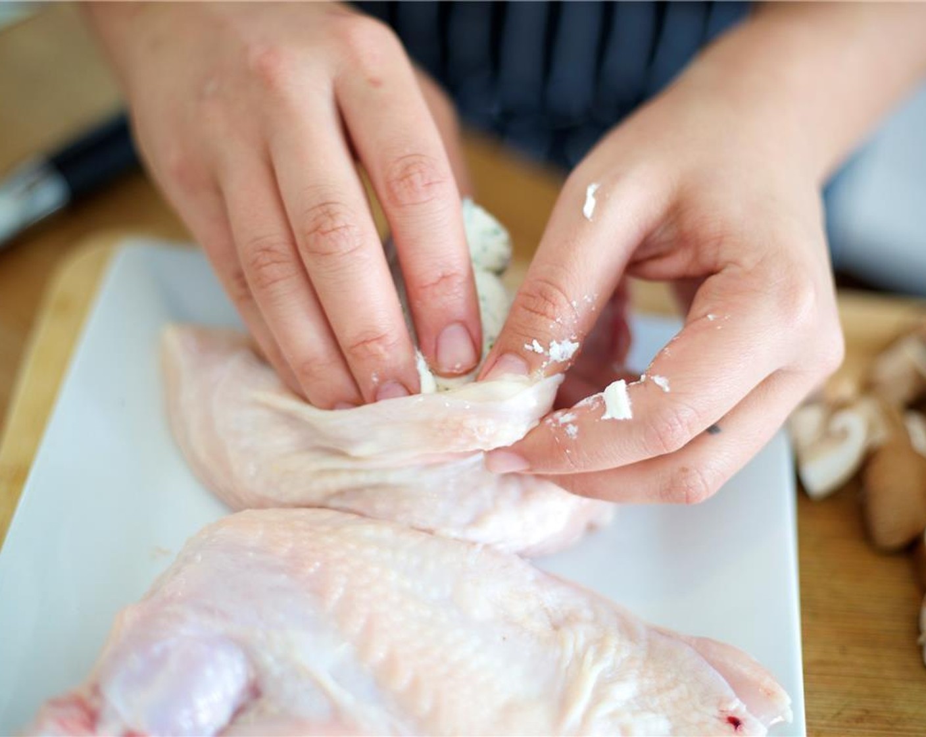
Which is closer to the camera if you compare the point at <389, 190> and the sliced mushroom near <828, 446>? Format: JSON
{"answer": "point at <389, 190>"}

For my depth test, please say which of the point at <782, 139> and the point at <204, 603> is the farther object. Format: JSON
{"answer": "point at <782, 139>"}

Tell me how far it is between the point at <346, 619> and the raw chicken breast near <367, 449>. I need it in inches. Format: JSON
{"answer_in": 2.5}

depth of the raw chicken breast near <367, 449>
I need it in inches. Format: JSON
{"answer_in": 19.3}

Quick one: depth of the point at <346, 619>, in inches? Format: JSON
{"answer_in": 17.8}

Kindly provide the distance between the point at <389, 190> and the sliced mushroom near <828, 446>. I need it in inches. Format: JSON
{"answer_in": 8.0}

